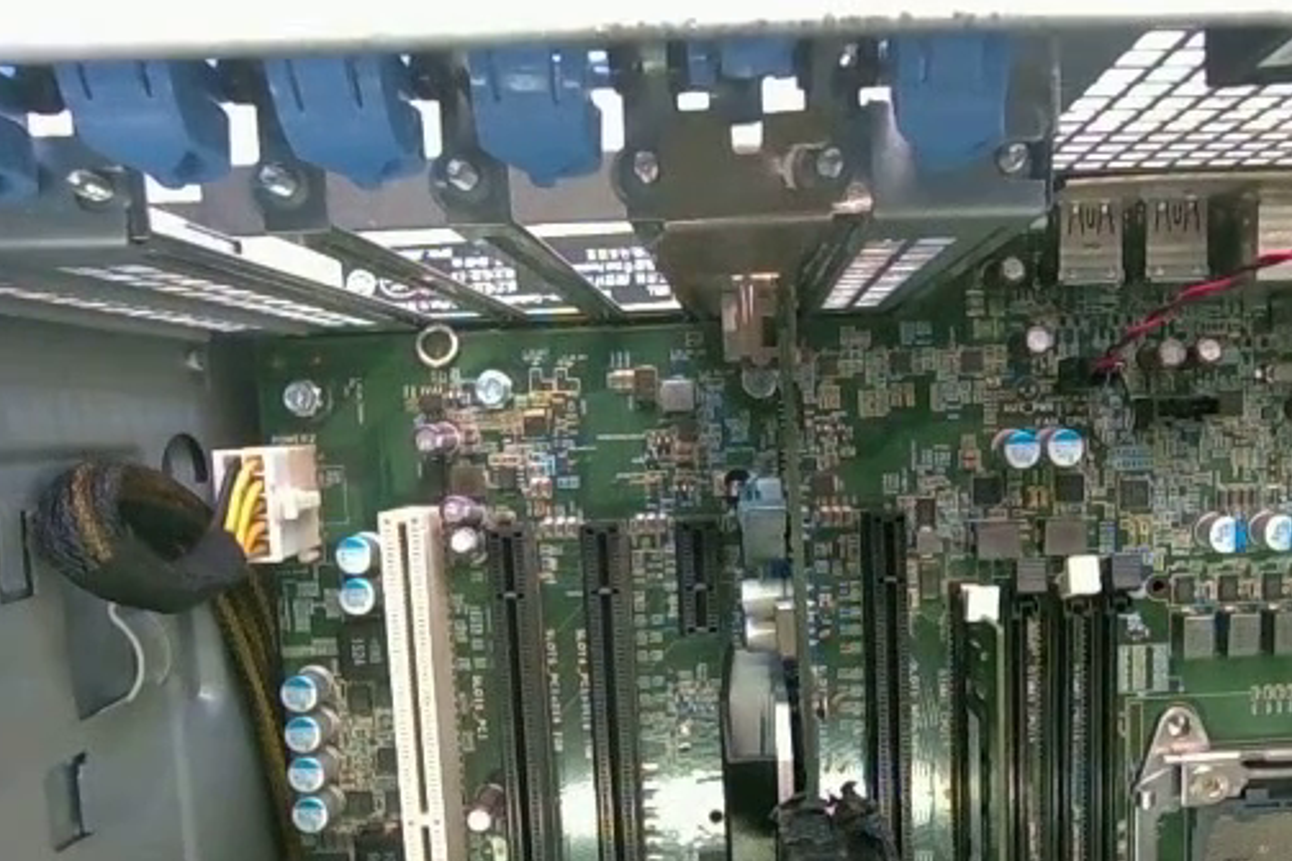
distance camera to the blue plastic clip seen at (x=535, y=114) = 10cm
